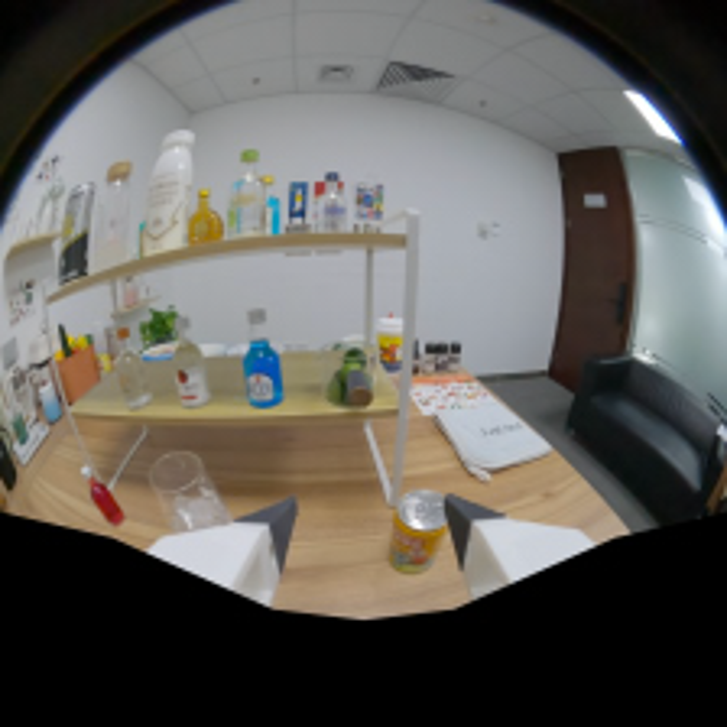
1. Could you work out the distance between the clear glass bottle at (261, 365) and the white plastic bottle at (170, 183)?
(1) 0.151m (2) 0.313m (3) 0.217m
3
